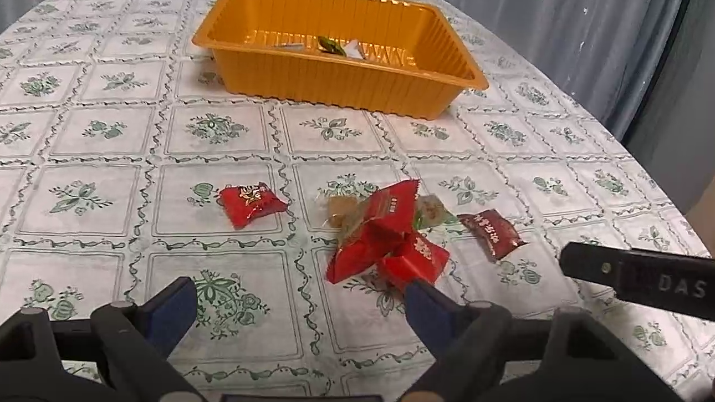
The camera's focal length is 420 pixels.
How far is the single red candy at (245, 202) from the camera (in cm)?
28.0
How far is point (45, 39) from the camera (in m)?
0.457
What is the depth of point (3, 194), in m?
0.256
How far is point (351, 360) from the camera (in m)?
0.204
